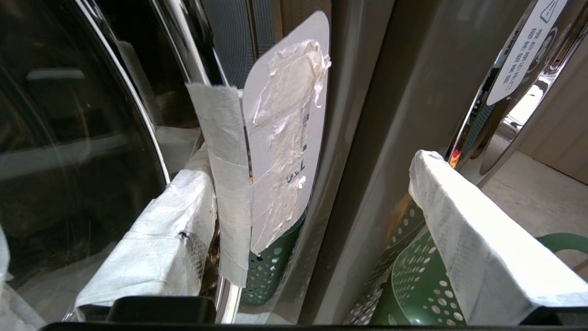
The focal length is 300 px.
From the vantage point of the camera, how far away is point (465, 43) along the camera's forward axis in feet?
0.613

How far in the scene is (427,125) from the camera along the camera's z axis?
0.223m

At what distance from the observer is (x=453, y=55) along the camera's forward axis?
18.9cm

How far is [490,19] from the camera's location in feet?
0.609

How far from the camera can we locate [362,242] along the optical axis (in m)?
0.307

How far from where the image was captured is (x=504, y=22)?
0.623 ft
